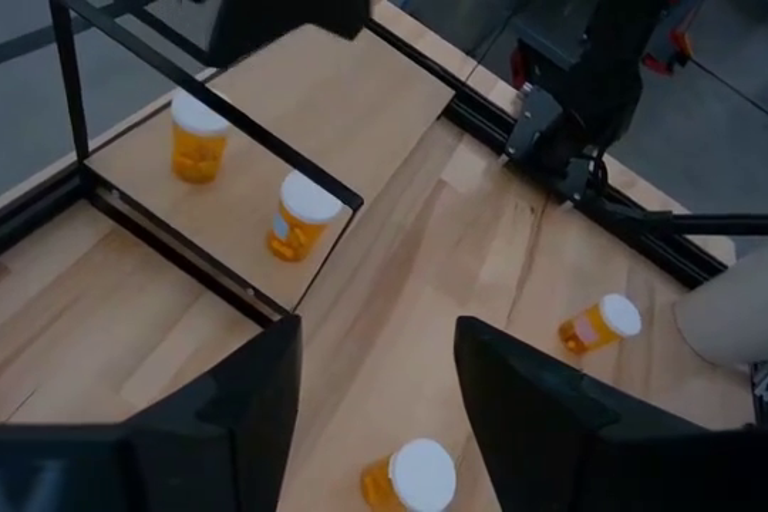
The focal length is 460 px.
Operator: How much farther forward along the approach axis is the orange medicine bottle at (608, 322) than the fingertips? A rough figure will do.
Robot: 30 cm
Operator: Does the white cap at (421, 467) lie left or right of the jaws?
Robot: Right
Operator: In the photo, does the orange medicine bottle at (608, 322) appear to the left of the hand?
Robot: No
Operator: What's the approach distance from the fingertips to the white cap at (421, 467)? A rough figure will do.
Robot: 14 cm
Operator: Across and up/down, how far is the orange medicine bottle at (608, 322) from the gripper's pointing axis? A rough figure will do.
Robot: 25 cm to the right, 15 cm down
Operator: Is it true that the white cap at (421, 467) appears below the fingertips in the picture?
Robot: Yes
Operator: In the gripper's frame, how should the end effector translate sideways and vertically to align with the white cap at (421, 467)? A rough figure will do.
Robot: 4 cm to the right, 17 cm down
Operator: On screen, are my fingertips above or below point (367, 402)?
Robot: Above
